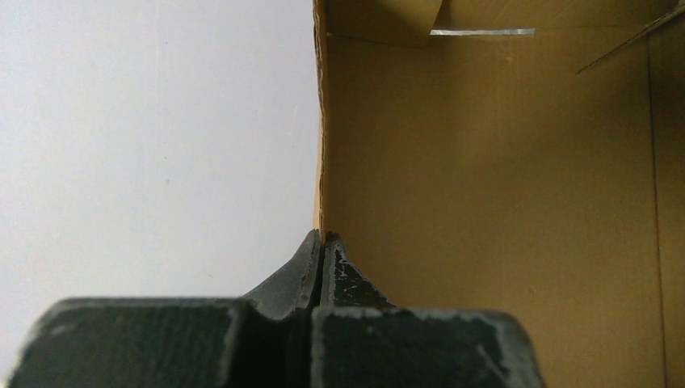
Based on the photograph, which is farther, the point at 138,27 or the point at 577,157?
the point at 138,27

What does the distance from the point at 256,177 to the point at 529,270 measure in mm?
426

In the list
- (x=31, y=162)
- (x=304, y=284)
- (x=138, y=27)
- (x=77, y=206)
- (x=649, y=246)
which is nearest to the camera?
(x=304, y=284)

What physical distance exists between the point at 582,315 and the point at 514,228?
0.065 metres

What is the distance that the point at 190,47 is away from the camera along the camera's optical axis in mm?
438

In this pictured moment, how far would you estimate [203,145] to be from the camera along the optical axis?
0.500m

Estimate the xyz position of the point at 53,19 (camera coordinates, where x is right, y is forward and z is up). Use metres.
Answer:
(-0.325, 0.389, 0.199)

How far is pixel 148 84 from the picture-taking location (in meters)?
0.445

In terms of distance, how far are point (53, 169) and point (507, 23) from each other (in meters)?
0.549

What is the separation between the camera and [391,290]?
201mm

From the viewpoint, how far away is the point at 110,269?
1.788 feet

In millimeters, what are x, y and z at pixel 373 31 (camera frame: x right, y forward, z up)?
(19, 202, 95)

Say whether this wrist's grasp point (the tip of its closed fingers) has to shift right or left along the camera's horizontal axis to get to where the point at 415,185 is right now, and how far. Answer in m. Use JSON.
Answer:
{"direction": "right", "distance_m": 0.049}

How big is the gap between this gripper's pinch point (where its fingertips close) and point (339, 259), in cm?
4.4

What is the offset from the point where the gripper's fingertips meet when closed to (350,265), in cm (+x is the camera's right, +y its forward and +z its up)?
(0.9, -4.7, -0.3)

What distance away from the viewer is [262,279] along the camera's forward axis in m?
0.636

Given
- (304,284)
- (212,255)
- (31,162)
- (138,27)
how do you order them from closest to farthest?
(304,284) → (138,27) → (31,162) → (212,255)

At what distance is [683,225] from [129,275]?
0.658m

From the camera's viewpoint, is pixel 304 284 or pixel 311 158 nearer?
pixel 304 284

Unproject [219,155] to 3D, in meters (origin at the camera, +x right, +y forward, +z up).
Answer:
(-0.180, 0.513, 0.060)

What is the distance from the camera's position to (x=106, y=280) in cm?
55.2

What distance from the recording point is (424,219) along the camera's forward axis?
0.203m

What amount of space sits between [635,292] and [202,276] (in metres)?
0.579

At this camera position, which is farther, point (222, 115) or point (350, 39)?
point (222, 115)

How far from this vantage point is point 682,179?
198mm

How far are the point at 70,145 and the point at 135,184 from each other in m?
0.090

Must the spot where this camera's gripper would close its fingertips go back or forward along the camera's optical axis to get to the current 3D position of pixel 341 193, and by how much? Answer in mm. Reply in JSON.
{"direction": "forward", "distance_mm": 55}
